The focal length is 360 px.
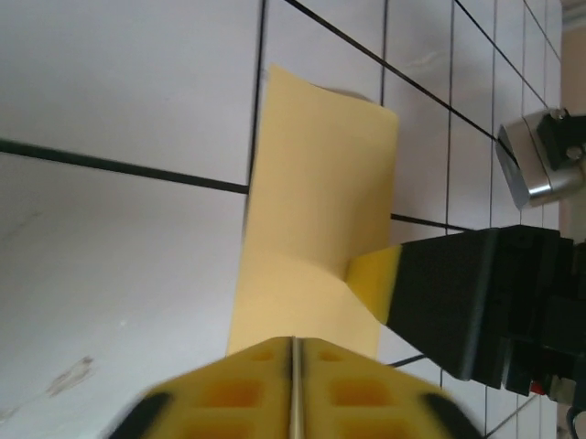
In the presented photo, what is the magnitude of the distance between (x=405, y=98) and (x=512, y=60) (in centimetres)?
26.1

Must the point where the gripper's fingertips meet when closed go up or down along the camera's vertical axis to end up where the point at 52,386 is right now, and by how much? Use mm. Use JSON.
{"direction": "down", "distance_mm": 17}

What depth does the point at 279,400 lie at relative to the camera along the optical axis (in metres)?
0.062

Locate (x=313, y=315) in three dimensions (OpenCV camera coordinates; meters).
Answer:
(0.012, 0.050, 0.192)

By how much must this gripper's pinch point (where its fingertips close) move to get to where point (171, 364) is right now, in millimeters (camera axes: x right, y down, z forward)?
(-47, 21, 45)

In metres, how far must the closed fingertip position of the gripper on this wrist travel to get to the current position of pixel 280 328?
0.084

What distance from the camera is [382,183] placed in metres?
0.235

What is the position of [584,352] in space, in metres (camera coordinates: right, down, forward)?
(0.100, 0.044, 0.122)

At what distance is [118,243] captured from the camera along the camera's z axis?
0.413ft

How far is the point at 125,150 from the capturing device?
0.128 meters

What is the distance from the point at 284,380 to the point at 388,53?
235 millimetres

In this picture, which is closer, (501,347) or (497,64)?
(501,347)

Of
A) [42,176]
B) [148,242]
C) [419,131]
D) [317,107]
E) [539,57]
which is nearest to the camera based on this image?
[42,176]

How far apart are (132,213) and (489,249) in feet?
0.439

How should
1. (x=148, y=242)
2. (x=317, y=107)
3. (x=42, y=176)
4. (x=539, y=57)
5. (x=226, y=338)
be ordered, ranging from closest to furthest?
1. (x=42, y=176)
2. (x=148, y=242)
3. (x=226, y=338)
4. (x=317, y=107)
5. (x=539, y=57)

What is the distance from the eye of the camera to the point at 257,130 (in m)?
0.168

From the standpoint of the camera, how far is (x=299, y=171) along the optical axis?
0.186 metres

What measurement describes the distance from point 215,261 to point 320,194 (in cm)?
7.2

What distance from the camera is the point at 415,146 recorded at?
0.265 meters

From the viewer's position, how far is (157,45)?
0.136 meters

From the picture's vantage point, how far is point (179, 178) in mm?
142

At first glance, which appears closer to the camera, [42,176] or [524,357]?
[42,176]

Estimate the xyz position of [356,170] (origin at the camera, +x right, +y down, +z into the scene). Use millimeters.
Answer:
(39, -31, 217)

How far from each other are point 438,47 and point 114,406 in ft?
1.051

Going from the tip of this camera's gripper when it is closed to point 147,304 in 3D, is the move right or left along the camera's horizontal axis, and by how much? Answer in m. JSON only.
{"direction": "left", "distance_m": 0.054}

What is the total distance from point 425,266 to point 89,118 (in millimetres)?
136

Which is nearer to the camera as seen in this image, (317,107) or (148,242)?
(148,242)
